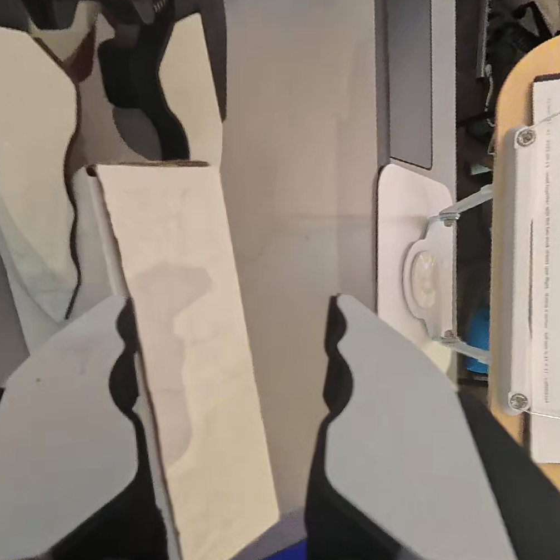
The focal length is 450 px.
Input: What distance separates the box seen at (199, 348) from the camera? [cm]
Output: about 15.7 centimeters
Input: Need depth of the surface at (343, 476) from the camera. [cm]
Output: about 7.1 centimeters
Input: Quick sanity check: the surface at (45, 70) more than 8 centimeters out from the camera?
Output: yes
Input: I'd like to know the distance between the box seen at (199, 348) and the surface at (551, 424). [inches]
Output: about 12.4 inches
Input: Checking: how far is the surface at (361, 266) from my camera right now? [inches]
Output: about 17.2 inches
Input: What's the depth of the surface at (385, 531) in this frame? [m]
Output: about 0.062 meters
